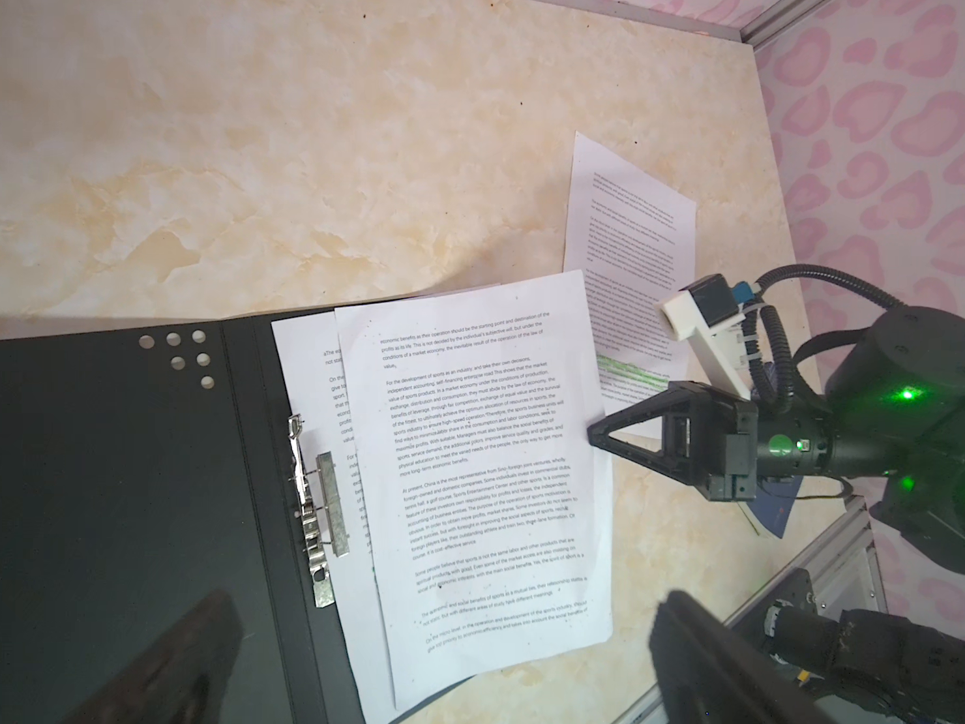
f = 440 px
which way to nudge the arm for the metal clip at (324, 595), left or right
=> Left.
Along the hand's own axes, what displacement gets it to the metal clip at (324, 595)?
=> Left: 8.5cm / down: 19.7cm / forward: 15.7cm.
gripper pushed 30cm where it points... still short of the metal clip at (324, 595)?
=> No.
